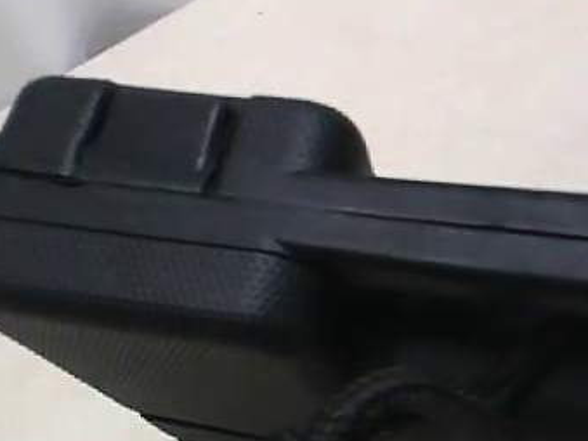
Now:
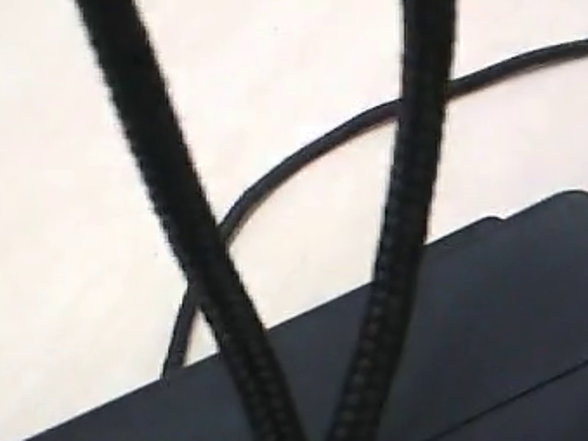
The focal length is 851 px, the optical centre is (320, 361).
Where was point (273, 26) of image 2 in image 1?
out of view
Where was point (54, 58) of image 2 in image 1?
[441, 13]
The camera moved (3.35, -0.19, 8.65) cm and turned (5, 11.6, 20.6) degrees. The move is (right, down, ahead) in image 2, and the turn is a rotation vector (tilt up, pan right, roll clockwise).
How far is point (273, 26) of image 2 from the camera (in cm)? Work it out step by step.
Match in image 1: out of view, so can't triangulate
Depth ≈ 41.4 cm
